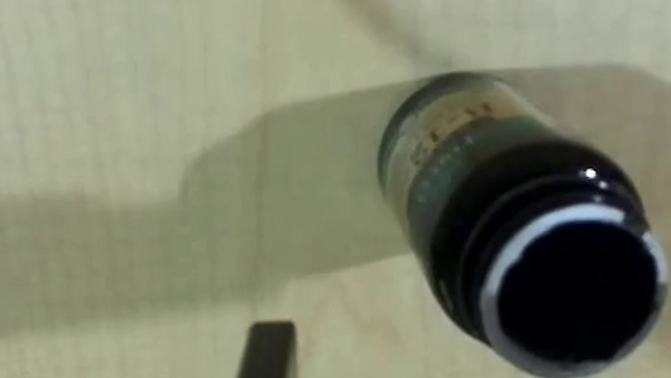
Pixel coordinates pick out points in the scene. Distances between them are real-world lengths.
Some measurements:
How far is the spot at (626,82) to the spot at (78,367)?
About 17.0 cm
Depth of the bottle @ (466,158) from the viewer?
About 20.1 cm
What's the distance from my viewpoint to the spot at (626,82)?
About 25.2 cm
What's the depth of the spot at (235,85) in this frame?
About 24.0 cm
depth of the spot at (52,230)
About 24.7 cm
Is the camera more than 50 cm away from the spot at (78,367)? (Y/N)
N
